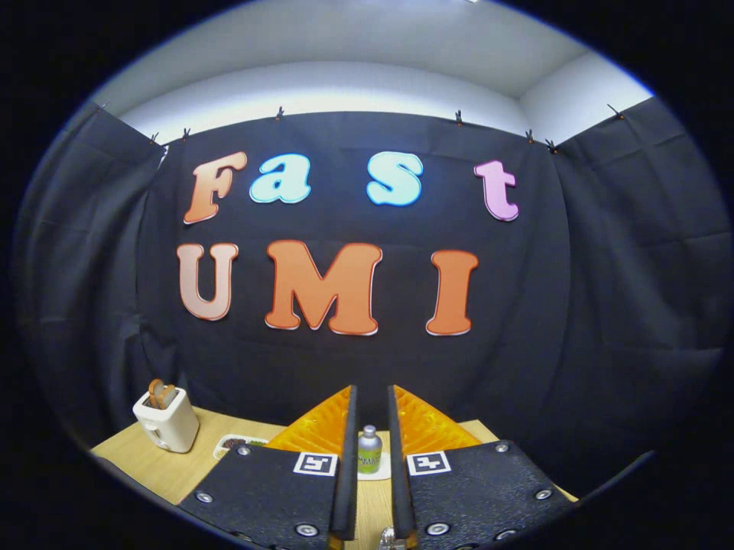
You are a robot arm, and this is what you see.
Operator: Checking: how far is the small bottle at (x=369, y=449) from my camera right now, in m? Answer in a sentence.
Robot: The depth of the small bottle at (x=369, y=449) is 0.417 m.
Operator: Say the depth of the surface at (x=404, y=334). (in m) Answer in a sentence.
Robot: Relative to the camera, the surface at (x=404, y=334) sits at a depth of 0.765 m.
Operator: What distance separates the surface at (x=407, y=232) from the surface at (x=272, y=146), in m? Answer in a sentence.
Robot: The straight-line distance between the surface at (x=407, y=232) and the surface at (x=272, y=146) is 0.638 m.
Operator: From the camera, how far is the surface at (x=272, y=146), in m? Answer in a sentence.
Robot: The distance between the lens and the surface at (x=272, y=146) is 0.789 m.
